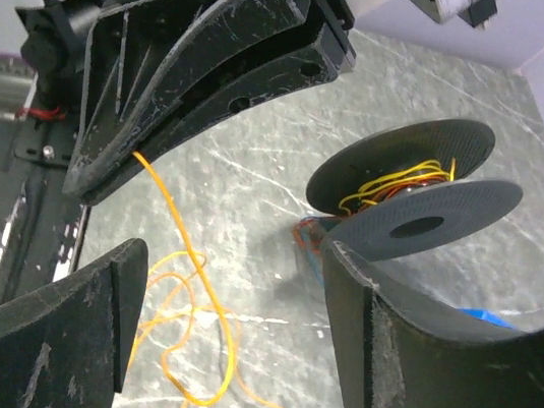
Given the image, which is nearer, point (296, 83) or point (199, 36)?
point (199, 36)

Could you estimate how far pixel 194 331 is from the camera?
17.04 inches

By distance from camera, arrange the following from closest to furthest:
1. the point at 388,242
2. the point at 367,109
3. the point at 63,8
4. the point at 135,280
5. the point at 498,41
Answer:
1. the point at 135,280
2. the point at 63,8
3. the point at 388,242
4. the point at 367,109
5. the point at 498,41

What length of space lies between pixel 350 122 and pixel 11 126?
43.1 cm

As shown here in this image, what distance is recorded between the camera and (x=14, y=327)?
7.2 cm

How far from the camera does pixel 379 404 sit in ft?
0.27

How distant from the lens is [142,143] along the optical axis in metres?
0.18

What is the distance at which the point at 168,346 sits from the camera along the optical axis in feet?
1.37

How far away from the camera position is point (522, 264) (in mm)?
618

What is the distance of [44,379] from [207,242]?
16.15 inches

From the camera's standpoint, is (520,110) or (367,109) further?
(520,110)

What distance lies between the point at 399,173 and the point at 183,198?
232 millimetres

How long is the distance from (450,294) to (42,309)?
54.9 cm

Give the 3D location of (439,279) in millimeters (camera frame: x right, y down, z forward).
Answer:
(208, 93, 560)

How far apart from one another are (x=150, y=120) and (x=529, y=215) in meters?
0.66

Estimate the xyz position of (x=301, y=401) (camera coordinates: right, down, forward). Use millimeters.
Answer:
(28, 193, 436)

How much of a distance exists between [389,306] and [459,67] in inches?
31.82

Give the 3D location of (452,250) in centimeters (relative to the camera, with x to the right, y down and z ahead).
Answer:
(23.5, 6.1, 58.8)

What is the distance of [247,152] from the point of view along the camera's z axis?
55.3 centimetres

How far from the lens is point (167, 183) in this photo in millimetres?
496

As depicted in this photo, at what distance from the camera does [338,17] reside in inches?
6.82

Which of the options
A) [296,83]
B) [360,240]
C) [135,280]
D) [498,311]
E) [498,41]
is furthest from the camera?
[498,41]

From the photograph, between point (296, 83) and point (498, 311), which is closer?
point (296, 83)
